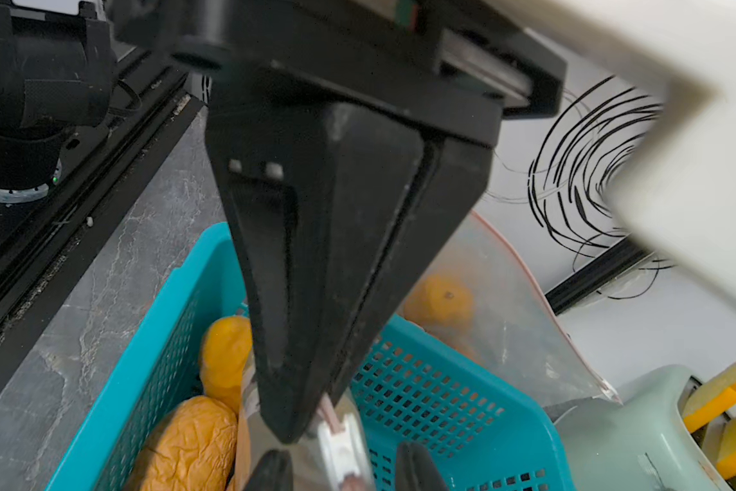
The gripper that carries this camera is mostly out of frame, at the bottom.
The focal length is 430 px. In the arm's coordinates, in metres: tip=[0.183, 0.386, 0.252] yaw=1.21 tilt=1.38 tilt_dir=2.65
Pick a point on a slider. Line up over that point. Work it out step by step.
Slider: pixel (342, 451)
Where the gripper would land: (345, 466)
Offset right in the image ≈ -0.004 m
Offset up in the image ≈ 0.000 m
Image right, in the arm's axes = (cos(yaw), sin(yaw)) = (cos(1.21), sin(1.21)) = (0.353, 0.936)
Image up, in the arm's axes = (-sin(yaw), cos(yaw)) = (-0.936, 0.353)
Move = offset right × image right + offset up × image up = -0.004 × (0.353, 0.936) + 0.000 × (-0.936, 0.353) = (-0.001, -0.004) m
Target = tip + move = (0.183, 0.386) + (-0.001, -0.004) = (0.182, 0.382) m
Length of the move = √((-0.001)² + (-0.004)²) = 0.004 m
Lined up to begin with (within 0.02 m)? 0.004 < 0.02, so yes
